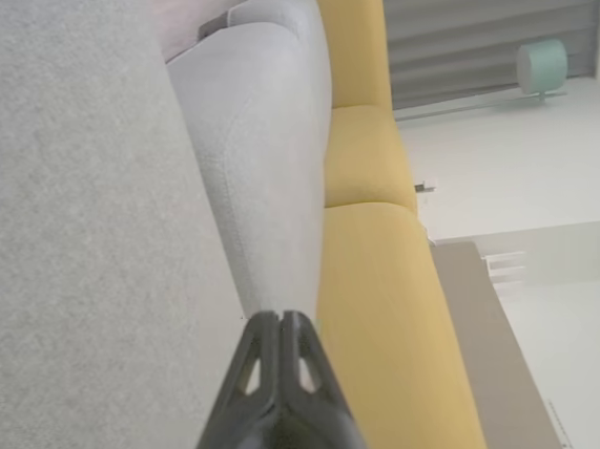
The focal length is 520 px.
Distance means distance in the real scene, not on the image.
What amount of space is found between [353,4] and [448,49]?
3.848 feet

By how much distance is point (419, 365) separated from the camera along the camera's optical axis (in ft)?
3.492

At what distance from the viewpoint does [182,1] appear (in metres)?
1.690

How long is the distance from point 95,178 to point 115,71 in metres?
0.078

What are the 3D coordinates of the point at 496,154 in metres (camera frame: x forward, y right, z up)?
(2.847, 1.047, 0.368)

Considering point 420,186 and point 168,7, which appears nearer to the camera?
point 168,7

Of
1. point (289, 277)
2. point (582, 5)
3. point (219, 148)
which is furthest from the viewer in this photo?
point (582, 5)

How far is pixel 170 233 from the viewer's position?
32.1 cm

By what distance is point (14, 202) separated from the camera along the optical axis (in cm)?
18.4

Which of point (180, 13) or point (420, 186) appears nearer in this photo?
point (180, 13)

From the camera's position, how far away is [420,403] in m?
0.973

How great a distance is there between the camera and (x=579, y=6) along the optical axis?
3.554 metres

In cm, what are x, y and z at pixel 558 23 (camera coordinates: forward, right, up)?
(360.8, 171.2, 133.0)

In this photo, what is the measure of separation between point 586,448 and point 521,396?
0.271 meters

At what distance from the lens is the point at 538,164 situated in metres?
2.618

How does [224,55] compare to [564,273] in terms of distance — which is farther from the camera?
[564,273]

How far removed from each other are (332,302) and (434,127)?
2.406m

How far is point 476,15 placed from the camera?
11.894 ft

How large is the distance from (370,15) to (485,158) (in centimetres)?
97.3

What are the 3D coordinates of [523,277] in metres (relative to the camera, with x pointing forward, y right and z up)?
(2.145, 0.922, -0.222)

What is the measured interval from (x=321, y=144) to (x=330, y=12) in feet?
4.850

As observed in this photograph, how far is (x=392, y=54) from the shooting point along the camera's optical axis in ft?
12.380

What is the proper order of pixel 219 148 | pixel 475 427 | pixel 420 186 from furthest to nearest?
pixel 420 186, pixel 475 427, pixel 219 148
